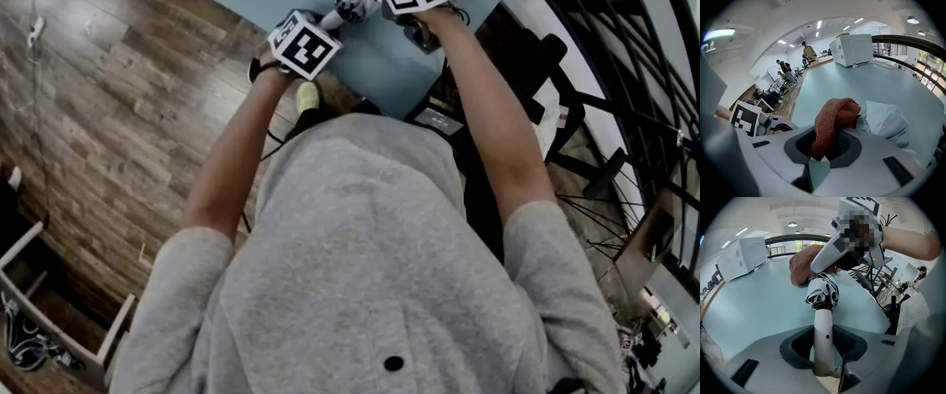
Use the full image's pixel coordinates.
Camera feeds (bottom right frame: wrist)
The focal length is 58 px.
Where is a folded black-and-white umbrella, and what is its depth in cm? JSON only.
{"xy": [824, 293], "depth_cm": 10.2}
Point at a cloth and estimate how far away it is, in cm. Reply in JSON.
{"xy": [801, 267], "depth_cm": 10.5}
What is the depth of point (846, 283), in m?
0.253
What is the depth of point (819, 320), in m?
0.094
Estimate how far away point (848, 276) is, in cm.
32.9
